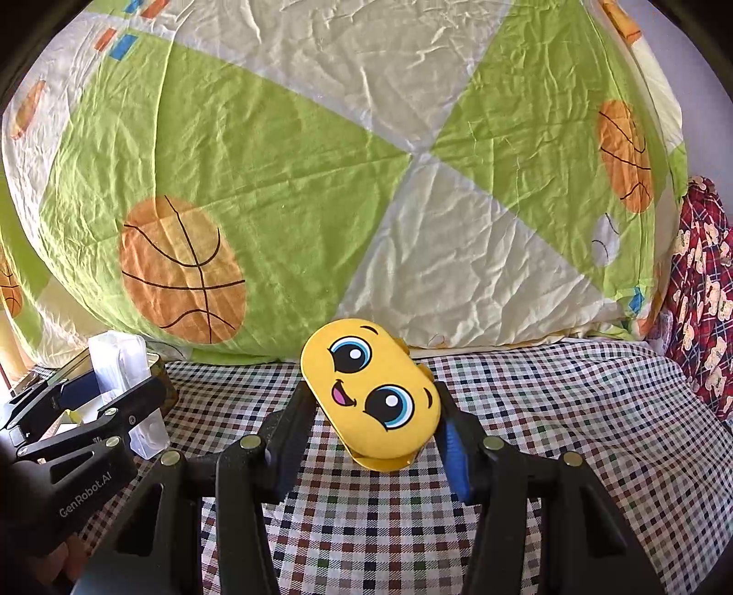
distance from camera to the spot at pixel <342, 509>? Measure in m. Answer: About 0.150 metres.
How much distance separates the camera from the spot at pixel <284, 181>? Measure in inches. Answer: That's 8.1 inches.
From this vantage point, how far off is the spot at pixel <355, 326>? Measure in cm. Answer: The spot at pixel <355, 326> sits about 11.5 centimetres away.
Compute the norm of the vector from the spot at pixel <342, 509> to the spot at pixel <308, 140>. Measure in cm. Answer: About 27.3 centimetres.
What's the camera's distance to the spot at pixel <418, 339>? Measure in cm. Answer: It's about 28.5 centimetres away.
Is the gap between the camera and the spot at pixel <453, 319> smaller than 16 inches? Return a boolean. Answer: true
